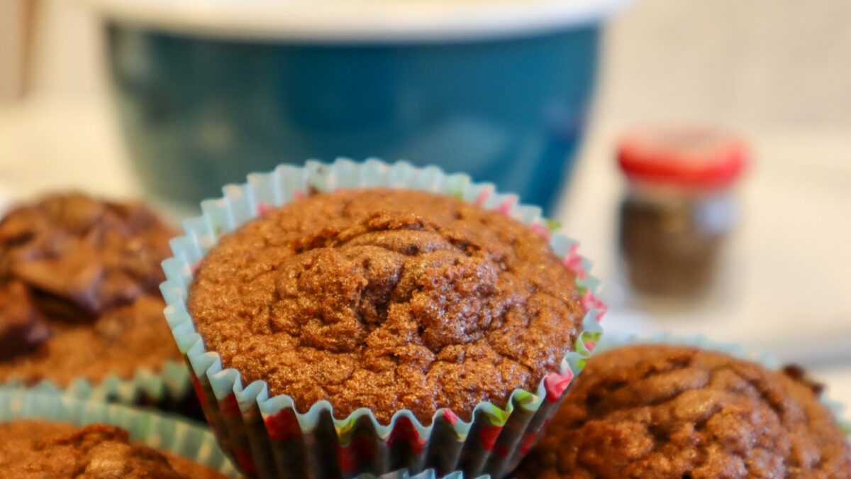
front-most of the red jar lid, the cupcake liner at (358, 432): The cupcake liner
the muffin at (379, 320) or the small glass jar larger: The muffin
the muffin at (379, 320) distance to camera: 23 cm
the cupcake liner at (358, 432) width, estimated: 7 cm
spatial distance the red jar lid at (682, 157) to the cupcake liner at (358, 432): 17 cm
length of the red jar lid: 4 cm
